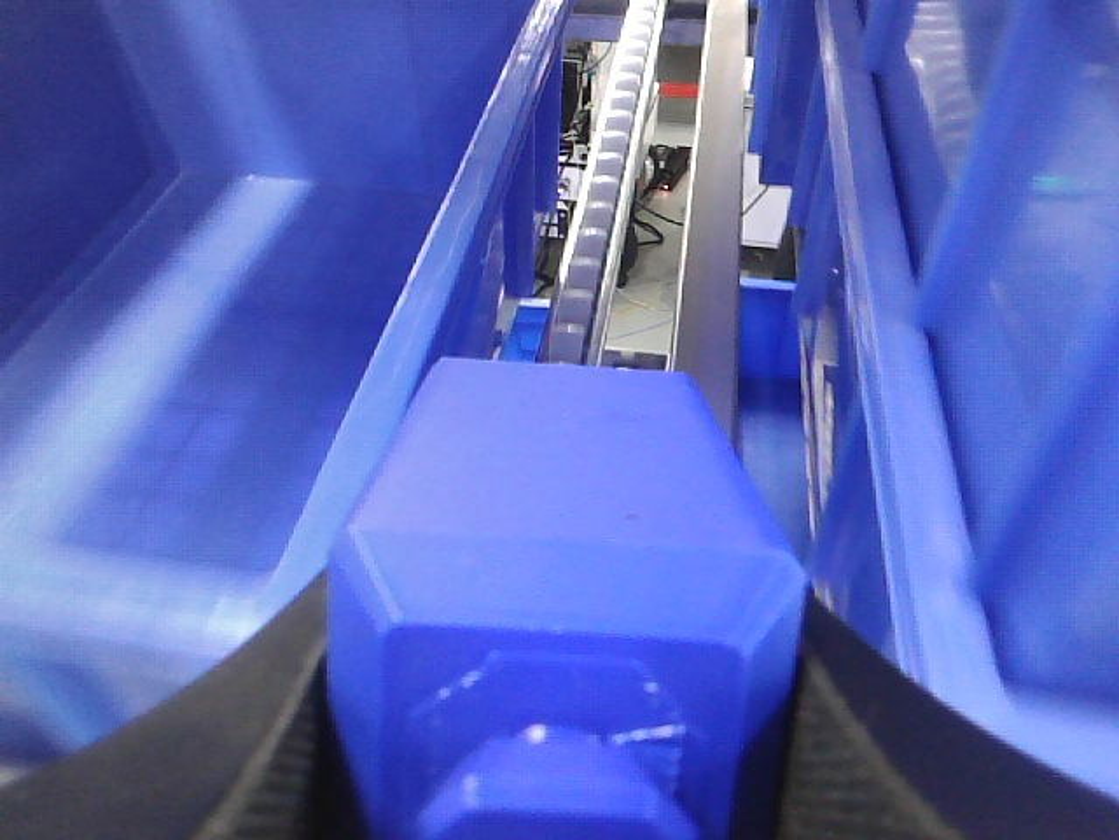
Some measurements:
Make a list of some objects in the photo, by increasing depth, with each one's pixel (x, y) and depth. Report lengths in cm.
- metal rail: [705, 343], 51.1 cm
- metal rail: [588, 268], 59.6 cm

